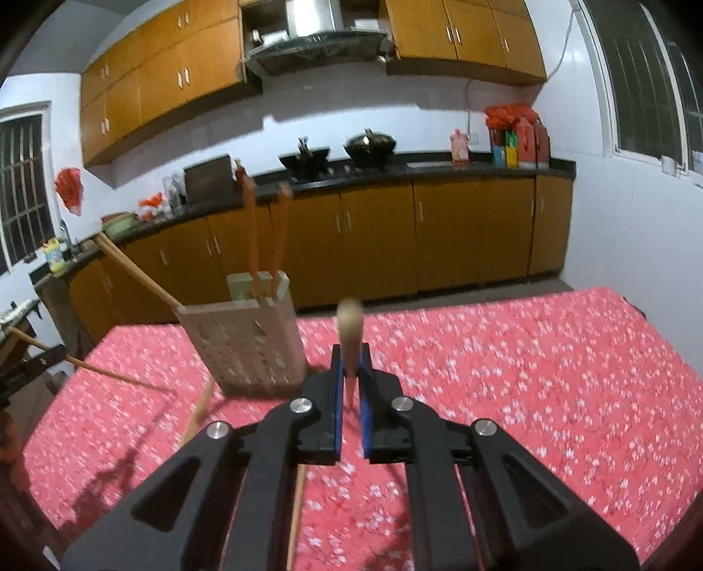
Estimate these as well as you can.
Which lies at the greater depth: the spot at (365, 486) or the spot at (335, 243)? the spot at (335, 243)
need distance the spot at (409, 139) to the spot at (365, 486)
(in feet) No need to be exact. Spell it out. six feet
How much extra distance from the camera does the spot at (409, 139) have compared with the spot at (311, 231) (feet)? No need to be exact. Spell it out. one foot
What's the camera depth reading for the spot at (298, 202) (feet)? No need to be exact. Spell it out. four feet
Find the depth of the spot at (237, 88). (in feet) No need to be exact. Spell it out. four feet
